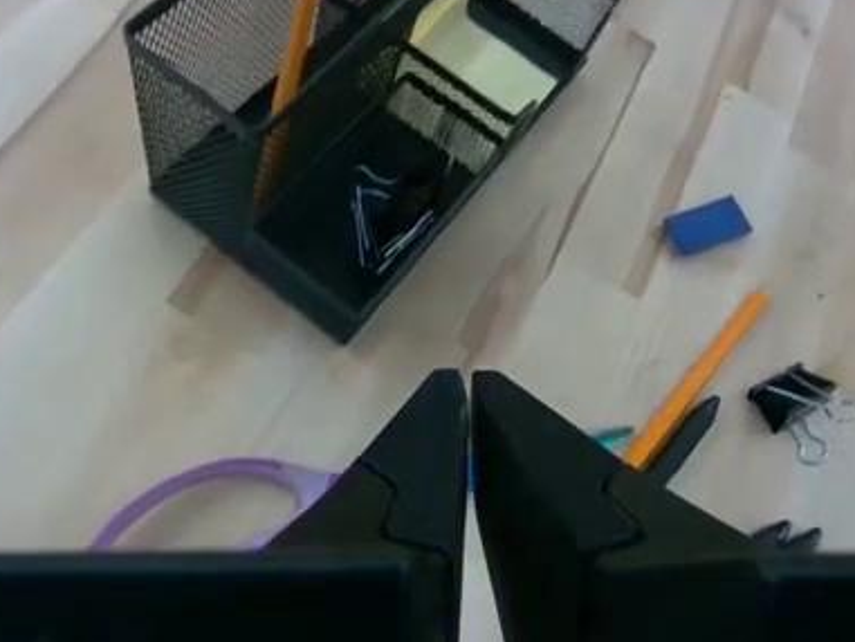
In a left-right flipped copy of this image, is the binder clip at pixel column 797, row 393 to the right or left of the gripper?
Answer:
left
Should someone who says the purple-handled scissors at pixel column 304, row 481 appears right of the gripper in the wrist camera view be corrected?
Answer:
yes
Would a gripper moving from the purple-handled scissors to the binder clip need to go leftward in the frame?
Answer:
no
